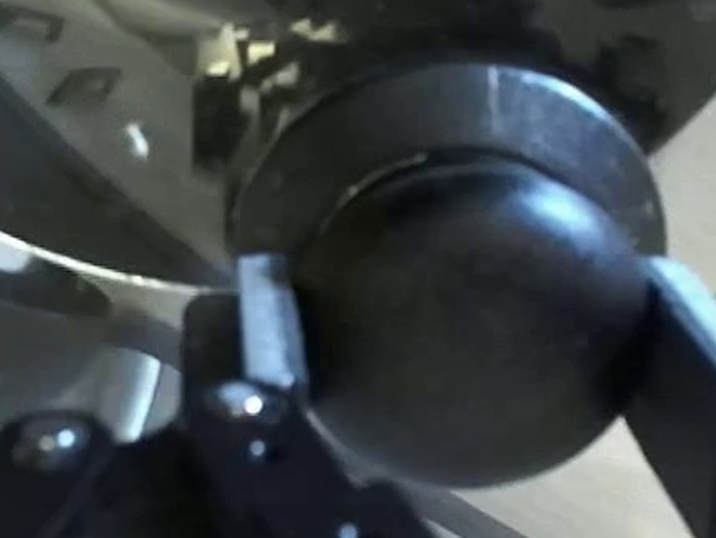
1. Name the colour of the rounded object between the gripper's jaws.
Black
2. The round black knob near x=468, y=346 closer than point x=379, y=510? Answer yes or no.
No.
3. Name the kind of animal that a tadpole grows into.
A tadpole grows into an amphibian such as a frog or toad.
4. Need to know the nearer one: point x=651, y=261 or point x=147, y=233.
point x=651, y=261
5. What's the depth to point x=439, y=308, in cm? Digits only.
15.7
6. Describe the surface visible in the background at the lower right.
It is a plain, pale beige surface.
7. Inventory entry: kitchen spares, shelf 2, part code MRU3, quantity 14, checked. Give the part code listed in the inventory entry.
MRU3
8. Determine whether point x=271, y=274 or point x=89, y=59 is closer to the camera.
point x=271, y=274
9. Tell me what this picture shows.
A close-up of a gripper with its jaws on either side of a smooth, dark, round knob, with shiny curved surfaces behind it.
